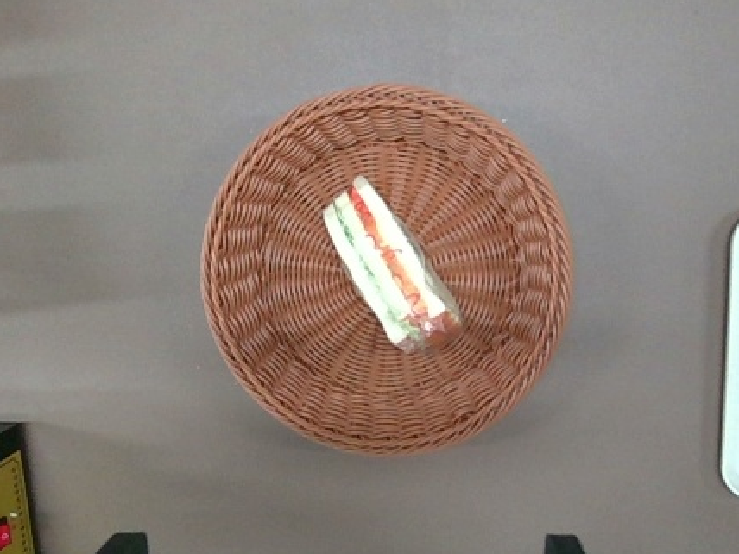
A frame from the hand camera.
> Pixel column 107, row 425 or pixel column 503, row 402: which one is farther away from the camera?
pixel column 107, row 425
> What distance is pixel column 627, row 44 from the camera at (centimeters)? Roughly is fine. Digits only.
55
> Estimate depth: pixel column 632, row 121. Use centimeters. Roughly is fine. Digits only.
55
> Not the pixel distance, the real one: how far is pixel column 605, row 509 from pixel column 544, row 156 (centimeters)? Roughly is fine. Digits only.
33
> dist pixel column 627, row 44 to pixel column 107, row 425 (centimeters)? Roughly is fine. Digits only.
56
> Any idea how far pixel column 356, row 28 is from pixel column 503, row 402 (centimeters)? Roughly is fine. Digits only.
33
